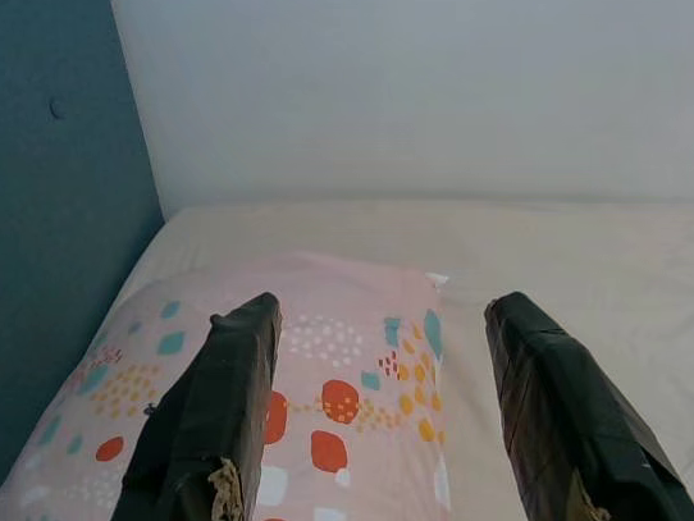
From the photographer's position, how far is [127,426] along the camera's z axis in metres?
0.346

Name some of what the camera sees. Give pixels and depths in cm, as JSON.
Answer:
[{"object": "pillow", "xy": [309, 387], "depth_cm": 37.2}]

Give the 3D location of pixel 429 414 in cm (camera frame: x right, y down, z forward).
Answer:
(6.4, 11.9, 40.5)

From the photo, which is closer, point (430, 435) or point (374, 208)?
point (430, 435)

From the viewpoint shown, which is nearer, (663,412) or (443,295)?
(663,412)

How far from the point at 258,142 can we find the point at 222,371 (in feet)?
2.485

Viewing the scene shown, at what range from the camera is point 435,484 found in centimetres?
36.9

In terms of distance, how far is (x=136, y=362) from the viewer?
403 mm

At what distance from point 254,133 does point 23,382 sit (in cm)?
45.6

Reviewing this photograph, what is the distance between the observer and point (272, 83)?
759mm

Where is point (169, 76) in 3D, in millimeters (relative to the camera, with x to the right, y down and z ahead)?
(-256, -266, 737)

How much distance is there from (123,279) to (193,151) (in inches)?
8.71

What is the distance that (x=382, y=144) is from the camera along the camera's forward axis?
0.804 m

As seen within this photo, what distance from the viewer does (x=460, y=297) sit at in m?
0.675

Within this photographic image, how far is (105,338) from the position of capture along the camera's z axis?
46.4cm

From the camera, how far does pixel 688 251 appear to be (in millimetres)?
781

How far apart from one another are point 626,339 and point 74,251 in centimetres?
67.6

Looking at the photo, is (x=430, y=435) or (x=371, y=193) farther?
(x=371, y=193)
